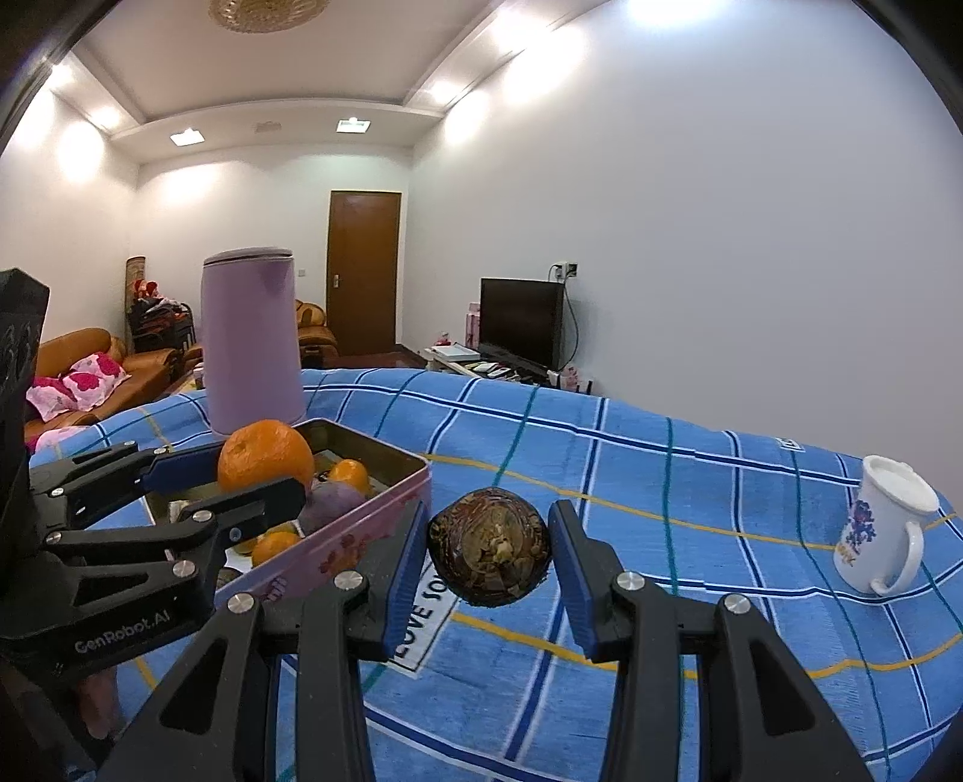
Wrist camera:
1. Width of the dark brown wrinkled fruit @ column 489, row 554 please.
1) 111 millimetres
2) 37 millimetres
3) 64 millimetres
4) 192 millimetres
2)
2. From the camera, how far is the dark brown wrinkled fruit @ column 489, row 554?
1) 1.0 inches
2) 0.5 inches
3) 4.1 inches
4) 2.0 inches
3)
